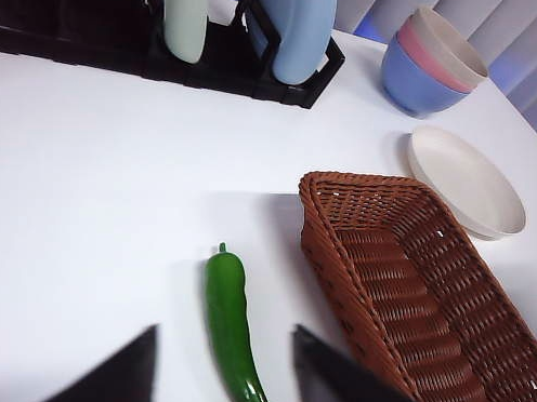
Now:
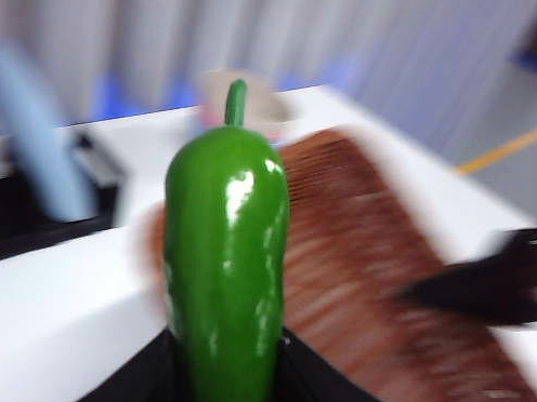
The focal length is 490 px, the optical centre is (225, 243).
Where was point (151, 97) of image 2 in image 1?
[353, 20]
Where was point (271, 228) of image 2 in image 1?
moved
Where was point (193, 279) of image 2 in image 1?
moved
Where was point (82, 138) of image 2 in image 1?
hidden
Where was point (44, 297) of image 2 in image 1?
[253, 137]
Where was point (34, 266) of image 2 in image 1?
[246, 110]
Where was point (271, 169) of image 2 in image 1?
moved
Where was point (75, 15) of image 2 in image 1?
out of view
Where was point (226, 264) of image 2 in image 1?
moved
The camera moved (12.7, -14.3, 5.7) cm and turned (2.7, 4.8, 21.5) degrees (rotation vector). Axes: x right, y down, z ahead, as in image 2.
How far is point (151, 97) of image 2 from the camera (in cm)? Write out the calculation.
In image 1: (353, 20)
Lens distortion: small
Corrected for the turn = (353, 20) rotated by (-2.7, -4.8, -21.5) degrees = (226, 26)
Shift in x = 226 - 151 = 75 px
Pixels from centre = 226 - 225 = 1 px
Depth = (focal length * move right - pixels from centre * move ahead) / shift = (490 * 12.7 - 1 * 5.7) / 75 = (6223 - 5.7) / 75 = 6217.3 / 75 = 82.9 cm
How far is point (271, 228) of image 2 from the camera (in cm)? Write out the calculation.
In image 1: it moved, so can't triangulate
Estimated depth ≈ 10.4 cm
